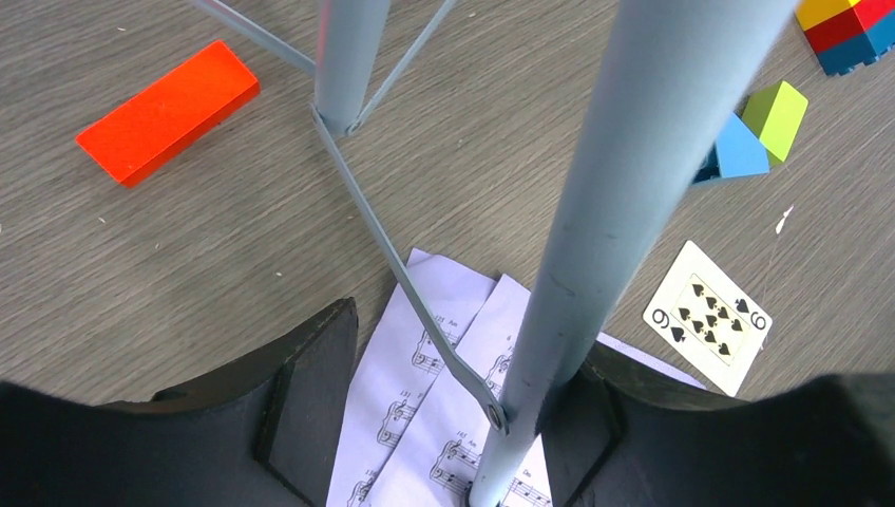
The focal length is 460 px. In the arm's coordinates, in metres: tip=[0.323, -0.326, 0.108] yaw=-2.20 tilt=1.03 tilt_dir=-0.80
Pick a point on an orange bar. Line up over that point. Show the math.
Orange bar: at (147, 131)
Going straight down, the gripper lands at: (437, 310)
Offset right in the picture ~ -0.111 m
Offset up in the picture ~ 0.078 m
Picture right, in the arm's axes = (cos(yaw), sin(yaw)) = (cos(-2.20), sin(-2.20)) = (-0.589, -0.808)
Picture up, in the arm's axes = (-sin(yaw), cos(yaw)) = (0.808, -0.589)
Move = offset right * picture right + offset up * picture up = -0.111 * (-0.589, -0.808) + 0.078 * (0.808, -0.589) = (0.128, 0.044) m
Goal = tip + move = (0.323, -0.326) + (0.128, 0.044) = (0.451, -0.282) m
Length of the move = sqrt(0.128**2 + 0.044**2) = 0.135 m
Already lined up (within 0.02 m)? 0.135 >= 0.02, so no
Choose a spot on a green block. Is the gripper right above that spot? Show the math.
Green block: at (778, 105)
Going straight down, the gripper lands at: (437, 310)
Offset right in the picture ~ 0.244 m
Offset up in the picture ~ 0.133 m
Picture right, in the arm's axes = (cos(yaw), sin(yaw)) = (cos(-2.20), sin(-2.20)) = (-0.589, -0.808)
Picture up, in the arm's axes = (-sin(yaw), cos(yaw)) = (0.808, -0.589)
Move = offset right * picture right + offset up * picture up = 0.244 * (-0.589, -0.808) + 0.133 * (0.808, -0.589) = (-0.036, -0.275) m
Goal = tip + move = (0.323, -0.326) + (-0.036, -0.275) = (0.287, -0.601) m
Length of the move = sqrt((-0.036)**2 + (-0.275)**2) = 0.277 m
Lined up (within 0.02 m)? 0.277 >= 0.02, so no
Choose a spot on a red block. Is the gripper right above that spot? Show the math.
Red block: at (840, 34)
Going straight down, the gripper lands at: (437, 310)
Offset right in the picture ~ 0.312 m
Offset up in the picture ~ 0.196 m
Picture right, in the arm's axes = (cos(yaw), sin(yaw)) = (cos(-2.20), sin(-2.20)) = (-0.589, -0.808)
Picture up, in the arm's axes = (-sin(yaw), cos(yaw)) = (0.808, -0.589)
Move = offset right * picture right + offset up * picture up = 0.312 * (-0.589, -0.808) + 0.196 * (0.808, -0.589) = (-0.025, -0.368) m
Goal = tip + move = (0.323, -0.326) + (-0.025, -0.368) = (0.298, -0.694) m
Length of the move = sqrt((-0.025)**2 + (-0.368)**2) = 0.369 m
Lined up (within 0.02 m)? 0.369 >= 0.02, so no
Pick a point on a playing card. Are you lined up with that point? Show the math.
Playing card: at (703, 314)
Going straight down, the gripper lands at: (437, 310)
Offset right in the picture ~ 0.202 m
Offset up in the picture ~ 0.000 m
Picture right, in the arm's axes = (cos(yaw), sin(yaw)) = (cos(-2.20), sin(-2.20)) = (-0.589, -0.808)
Picture up, in the arm's axes = (-sin(yaw), cos(yaw)) = (0.808, -0.589)
Move = offset right * picture right + offset up * picture up = 0.202 * (-0.589, -0.808) + 0.000 * (0.808, -0.589) = (-0.119, -0.163) m
Goal = tip + move = (0.323, -0.326) + (-0.119, -0.163) = (0.204, -0.489) m
Length of the move = sqrt((-0.119)**2 + (-0.163)**2) = 0.202 m
Lined up (within 0.02 m)? 0.202 >= 0.02, so no
